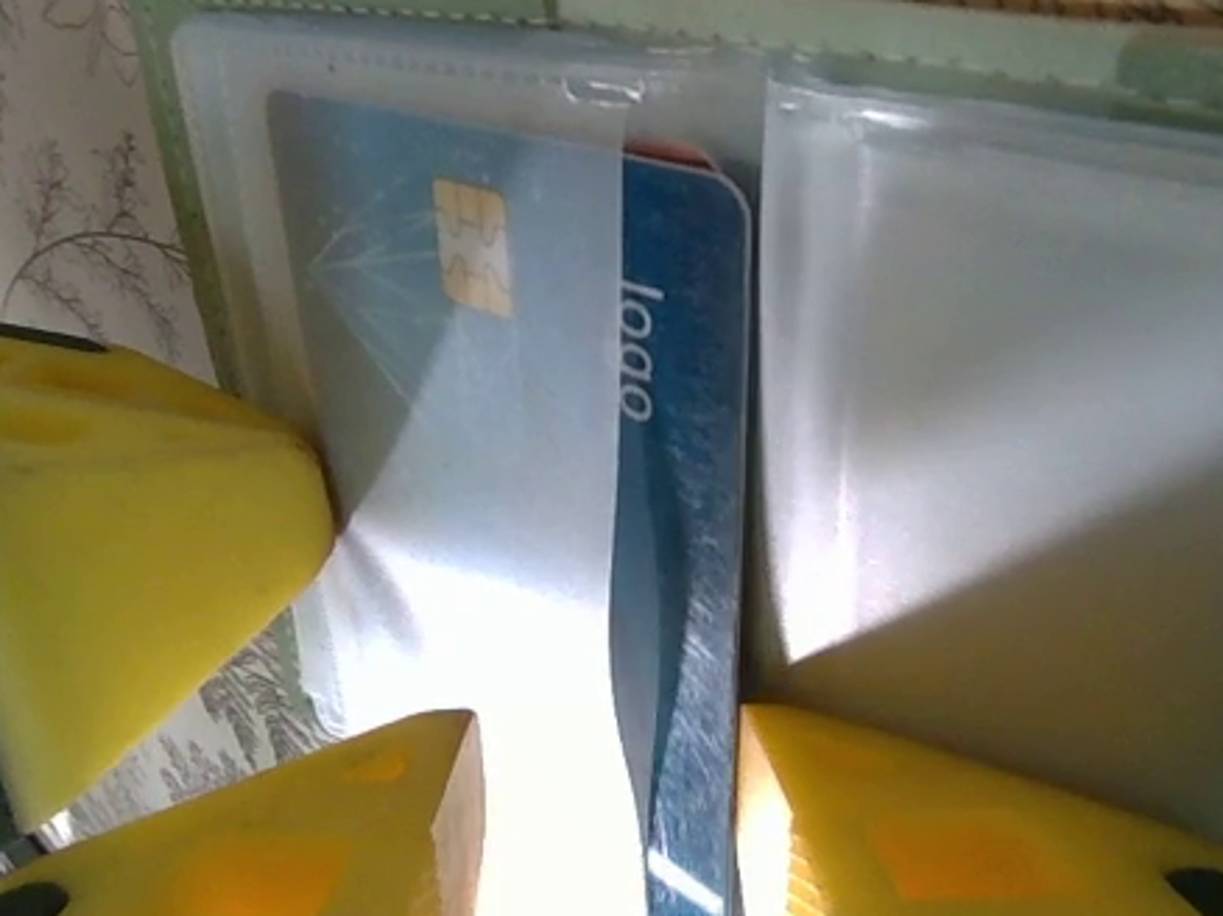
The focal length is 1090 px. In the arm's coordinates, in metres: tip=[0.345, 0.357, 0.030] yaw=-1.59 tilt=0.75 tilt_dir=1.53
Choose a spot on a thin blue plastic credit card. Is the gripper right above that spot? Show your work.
Thin blue plastic credit card: pixel (679, 512)
Spot straight below the gripper: (666, 711)
Gap right in the picture ≈ 0.002 m
Gap up in the picture ≈ 0.022 m
Picture right, in the arm's axes = (cos(yaw), sin(yaw)) = (cos(-1.59), sin(-1.59)) = (-0.019, -1.000)
Picture up, in the arm's axes = (-sin(yaw), cos(yaw)) = (1.000, -0.019)
Move = gap right × picture right + gap up × picture up = 0.002 × (-0.019, -1.000) + 0.022 × (1.000, -0.019) = (0.022, -0.002) m
New position = tip + move = (0.345, 0.357) + (0.022, -0.002) = (0.367, 0.355) m
Length of the move = √(0.022² + (-0.002)²) = 0.022 m
Lined up (within 0.02 m)? 0.022 ≥ 0.02, so no
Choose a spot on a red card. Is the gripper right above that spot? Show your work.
Red card: pixel (679, 154)
Spot straight below the gripper: (666, 711)
Gap right in the picture ≈ 0.000 m
Gap up in the picture ≈ 0.051 m
Picture right, in the arm's axes = (cos(yaw), sin(yaw)) = (cos(-1.59), sin(-1.59)) = (-0.019, -1.000)
Picture up, in the arm's axes = (-sin(yaw), cos(yaw)) = (1.000, -0.019)
Move = gap right × picture right + gap up × picture up = 0.000 × (-0.019, -1.000) + 0.051 × (1.000, -0.019) = (0.051, -0.001) m
New position = tip + move = (0.345, 0.357) + (0.051, -0.001) = (0.396, 0.356) m
Length of the move = √(0.051² + (-0.001)²) = 0.051 m
Lined up (within 0.02 m)? 0.051 ≥ 0.02, so no
